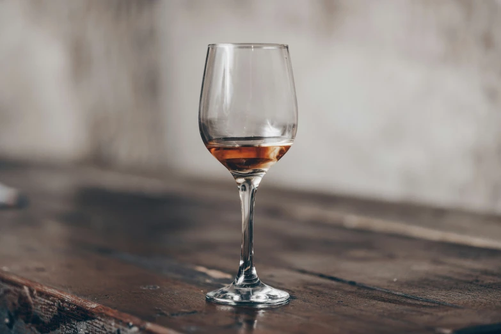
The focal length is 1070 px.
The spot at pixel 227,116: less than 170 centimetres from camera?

yep

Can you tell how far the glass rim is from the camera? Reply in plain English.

About 81.1 centimetres from the camera.

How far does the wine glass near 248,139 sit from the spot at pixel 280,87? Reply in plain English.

Estimated: 4.7 centimetres.

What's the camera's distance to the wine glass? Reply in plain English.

That's 80.8 centimetres.

